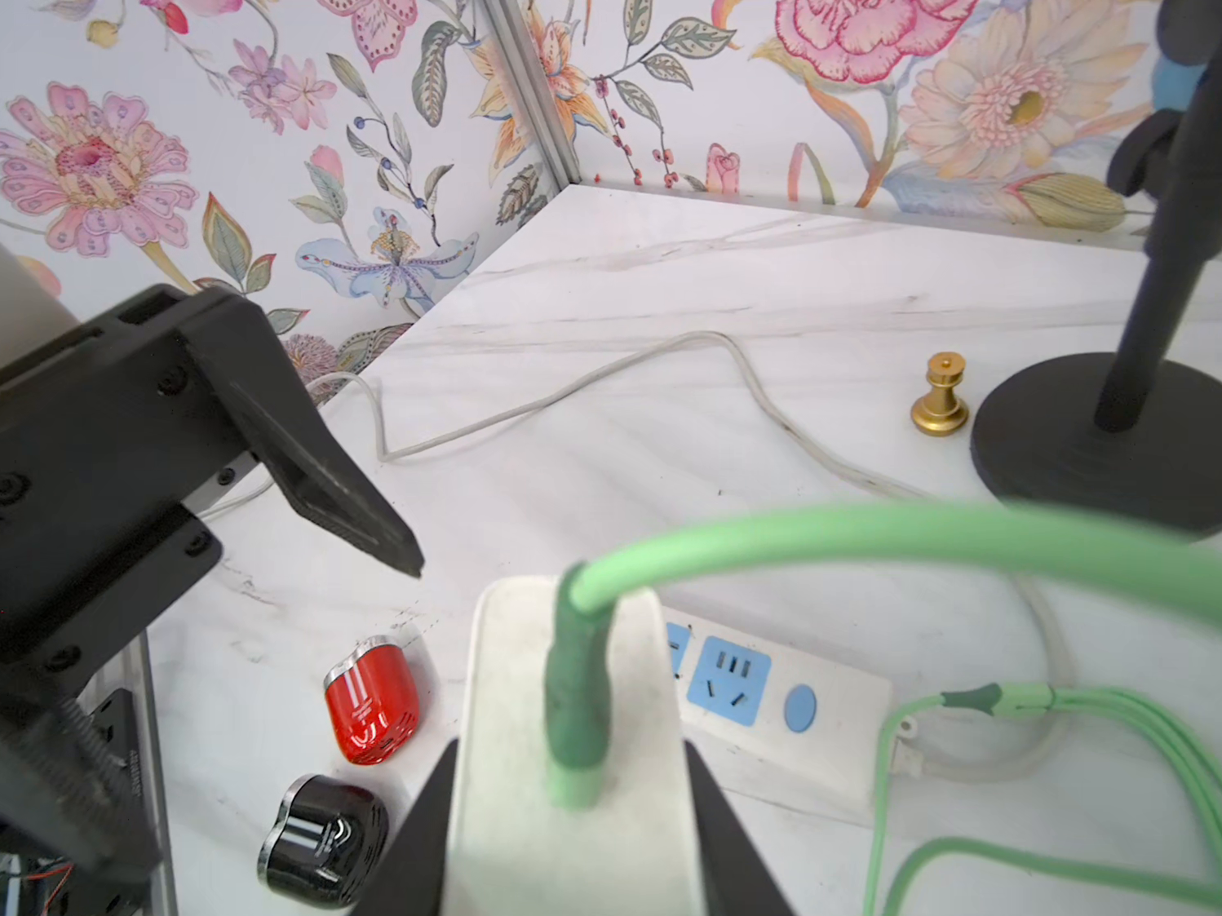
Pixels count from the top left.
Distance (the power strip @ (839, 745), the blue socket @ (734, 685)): 0.049 m.
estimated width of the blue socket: 0.033 m.
